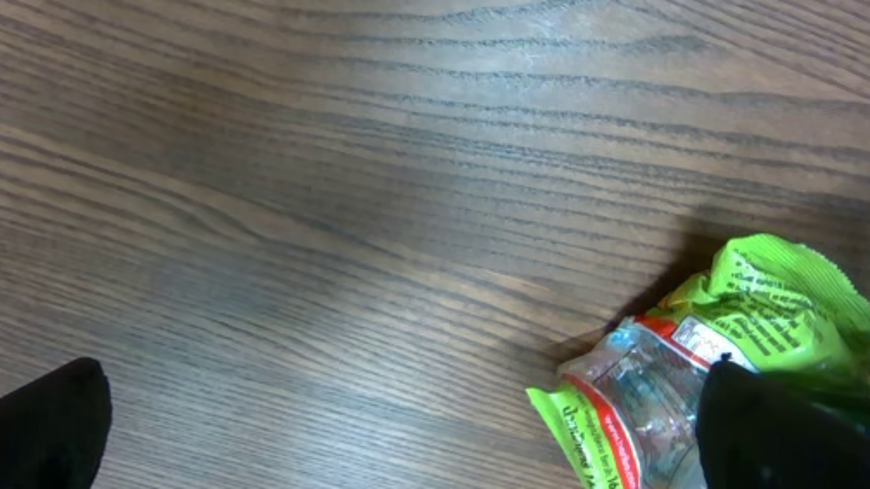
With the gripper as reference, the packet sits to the right.
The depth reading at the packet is 21.6cm.
